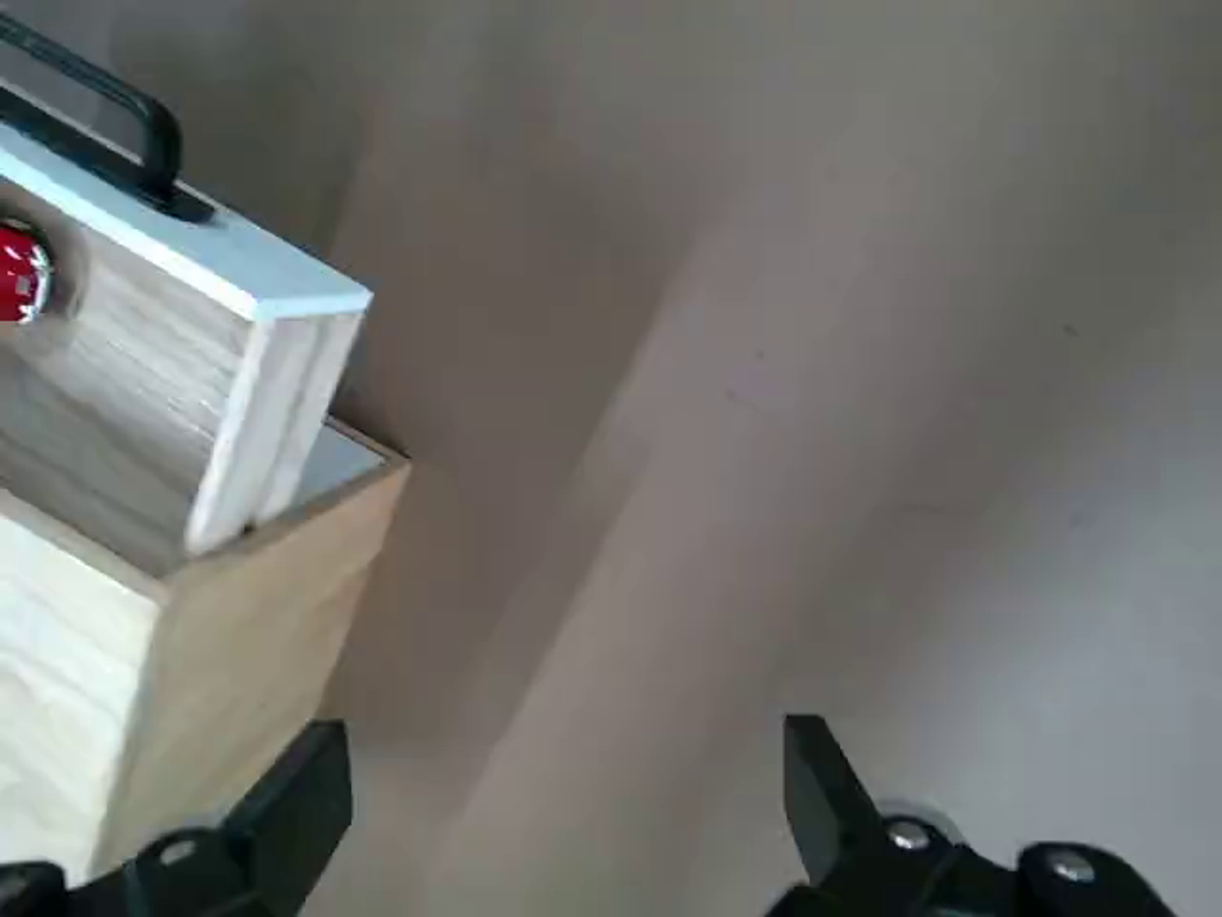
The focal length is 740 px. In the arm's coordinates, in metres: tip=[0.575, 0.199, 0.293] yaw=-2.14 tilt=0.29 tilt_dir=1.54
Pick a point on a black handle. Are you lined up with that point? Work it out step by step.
Black handle: at (149, 180)
Where the gripper would land: (723, 429)
Error right in the picture ≈ -0.219 m
Error up in the picture ≈ 0.129 m
Picture right, in the arm's axes = (cos(yaw), sin(yaw)) = (cos(-2.14), sin(-2.14)) = (-0.539, -0.842)
Picture up, in the arm's axes = (-sin(yaw), cos(yaw)) = (0.842, -0.539)
Move = error right * picture right + error up * picture up = -0.219 * (-0.539, -0.842) + 0.129 * (0.842, -0.539) = (0.227, 0.115) m
Goal = tip + move = (0.575, 0.199) + (0.227, 0.115) = (0.802, 0.314) m
Length of the move = sqrt(0.227^2 + 0.115^2) = 0.254 m
Lined up (within 0.02 m)? 0.254 >= 0.02, so no
